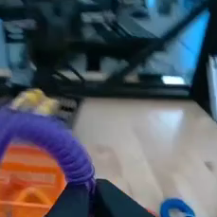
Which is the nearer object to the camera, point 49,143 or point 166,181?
point 49,143

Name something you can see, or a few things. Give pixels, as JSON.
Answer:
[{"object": "purple ring", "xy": [14, 175]}]

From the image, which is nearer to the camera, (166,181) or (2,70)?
(166,181)

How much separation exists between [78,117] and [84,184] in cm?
53.6

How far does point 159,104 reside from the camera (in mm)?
742

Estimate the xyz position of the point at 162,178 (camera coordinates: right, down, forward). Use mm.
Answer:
(81, 108, 481)

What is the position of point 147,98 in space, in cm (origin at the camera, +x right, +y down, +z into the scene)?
(8.9, -2.3, 76.1)

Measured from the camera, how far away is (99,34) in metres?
0.992

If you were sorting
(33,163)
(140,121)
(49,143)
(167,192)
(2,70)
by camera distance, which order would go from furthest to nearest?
(2,70)
(140,121)
(167,192)
(33,163)
(49,143)

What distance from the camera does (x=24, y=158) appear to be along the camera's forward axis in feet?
1.342

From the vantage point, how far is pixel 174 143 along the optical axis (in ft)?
1.910

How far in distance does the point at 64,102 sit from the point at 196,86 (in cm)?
33.5

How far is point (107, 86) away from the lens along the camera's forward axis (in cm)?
74.4

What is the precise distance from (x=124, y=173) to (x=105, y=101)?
26.9 centimetres

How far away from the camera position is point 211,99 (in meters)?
0.708

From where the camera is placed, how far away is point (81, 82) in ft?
2.446

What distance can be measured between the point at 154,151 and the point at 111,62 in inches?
19.90

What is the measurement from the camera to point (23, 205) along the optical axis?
30.6 centimetres
